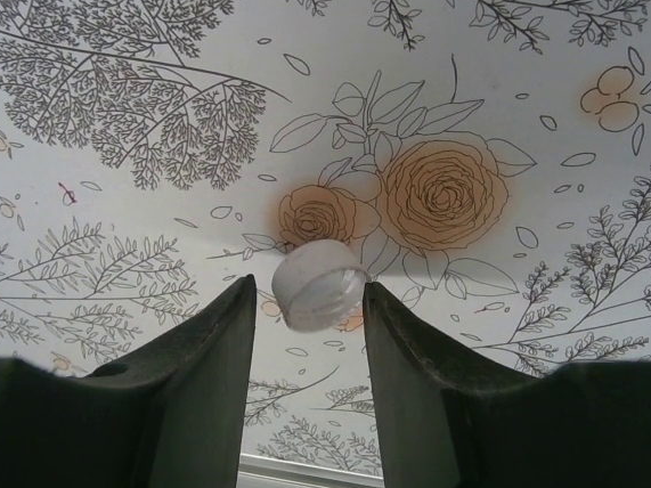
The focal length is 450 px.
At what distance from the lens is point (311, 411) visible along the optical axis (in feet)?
0.666

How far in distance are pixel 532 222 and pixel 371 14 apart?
0.261 ft

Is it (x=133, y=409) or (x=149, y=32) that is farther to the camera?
(x=149, y=32)

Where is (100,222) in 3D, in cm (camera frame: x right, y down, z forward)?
(-8.5, -0.8, 16.7)

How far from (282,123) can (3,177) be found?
0.363ft

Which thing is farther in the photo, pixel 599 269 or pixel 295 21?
pixel 599 269

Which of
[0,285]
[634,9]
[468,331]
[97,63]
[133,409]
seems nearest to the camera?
[133,409]

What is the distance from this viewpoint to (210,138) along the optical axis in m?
0.143

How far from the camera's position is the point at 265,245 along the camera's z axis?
0.528 feet

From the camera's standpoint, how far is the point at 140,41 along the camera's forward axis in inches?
5.12

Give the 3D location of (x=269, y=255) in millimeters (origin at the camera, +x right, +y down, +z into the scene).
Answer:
(-20, 4, 163)

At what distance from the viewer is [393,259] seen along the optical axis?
0.156 meters

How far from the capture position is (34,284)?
7.46 inches

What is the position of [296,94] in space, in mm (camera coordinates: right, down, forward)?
(-8, -44, 131)

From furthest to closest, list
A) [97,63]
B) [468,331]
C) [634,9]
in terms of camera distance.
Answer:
[468,331], [97,63], [634,9]

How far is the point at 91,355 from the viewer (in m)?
0.207

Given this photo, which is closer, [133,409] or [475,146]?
[133,409]

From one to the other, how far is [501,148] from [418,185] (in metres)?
0.026

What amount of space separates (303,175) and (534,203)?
2.83 inches

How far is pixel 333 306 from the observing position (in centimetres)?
15.1

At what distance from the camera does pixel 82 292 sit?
187 millimetres

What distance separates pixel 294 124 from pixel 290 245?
0.044 meters

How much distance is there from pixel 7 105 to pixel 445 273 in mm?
160
